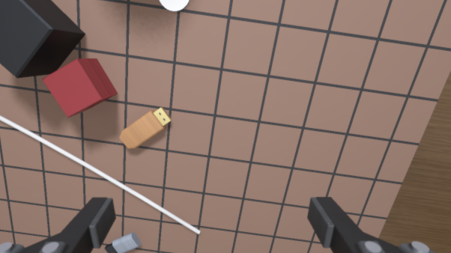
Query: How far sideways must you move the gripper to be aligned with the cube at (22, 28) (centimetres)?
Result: 12 centimeters to the left.
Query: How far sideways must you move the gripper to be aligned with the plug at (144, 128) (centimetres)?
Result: 6 centimeters to the left.
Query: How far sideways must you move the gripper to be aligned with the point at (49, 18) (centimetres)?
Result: 11 centimeters to the left.
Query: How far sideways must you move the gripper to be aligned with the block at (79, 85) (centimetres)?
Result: 10 centimeters to the left.
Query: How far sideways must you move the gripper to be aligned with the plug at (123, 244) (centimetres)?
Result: 9 centimeters to the left.
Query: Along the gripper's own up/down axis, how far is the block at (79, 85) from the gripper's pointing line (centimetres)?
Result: 4 centimeters up.
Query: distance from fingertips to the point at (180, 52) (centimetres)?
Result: Approx. 15 centimeters.
